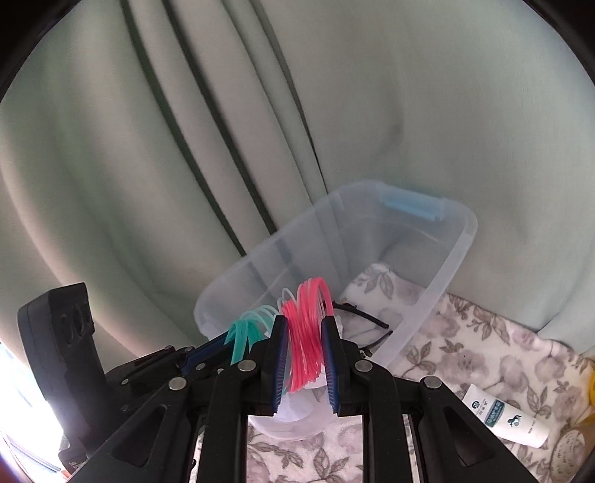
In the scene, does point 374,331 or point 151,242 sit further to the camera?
point 374,331

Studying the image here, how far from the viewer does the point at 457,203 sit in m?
0.21

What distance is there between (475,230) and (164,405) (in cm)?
27.5

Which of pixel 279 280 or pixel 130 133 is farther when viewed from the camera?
pixel 279 280

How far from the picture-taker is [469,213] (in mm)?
200

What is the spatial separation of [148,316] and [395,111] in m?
0.38

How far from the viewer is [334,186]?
1.070 ft

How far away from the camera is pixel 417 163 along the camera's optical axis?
9.08 inches

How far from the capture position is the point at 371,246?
1.284ft

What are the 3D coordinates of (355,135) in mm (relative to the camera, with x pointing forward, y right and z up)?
(252, 69, 158)

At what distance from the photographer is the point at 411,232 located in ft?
0.99

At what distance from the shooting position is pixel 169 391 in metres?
0.06

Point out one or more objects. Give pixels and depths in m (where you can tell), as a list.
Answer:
- white tube (506, 420)
- bin (461, 237): 0.187 m
- teal coils (244, 334)
- floral cloth (483, 349): 0.224 m

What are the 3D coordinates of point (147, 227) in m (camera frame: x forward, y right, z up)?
(0.230, -0.187, 0.039)

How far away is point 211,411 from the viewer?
5.5cm

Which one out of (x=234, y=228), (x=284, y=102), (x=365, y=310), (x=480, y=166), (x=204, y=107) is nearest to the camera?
(x=480, y=166)

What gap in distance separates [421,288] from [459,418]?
1.071ft

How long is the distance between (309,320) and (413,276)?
0.28 m
